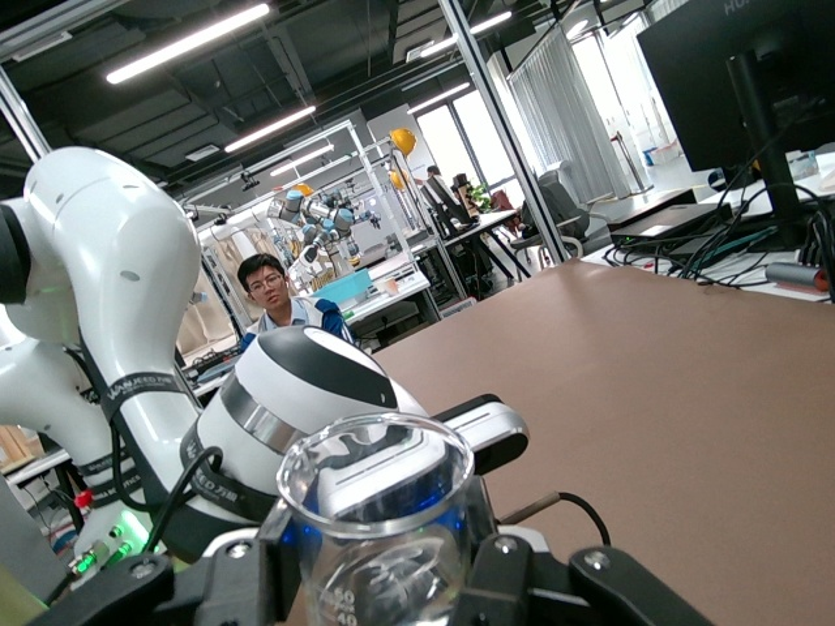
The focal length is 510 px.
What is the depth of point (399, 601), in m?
0.13
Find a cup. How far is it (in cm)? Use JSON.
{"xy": [372, 485], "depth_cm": 14.6}
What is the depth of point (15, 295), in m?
0.47
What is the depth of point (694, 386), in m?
0.57
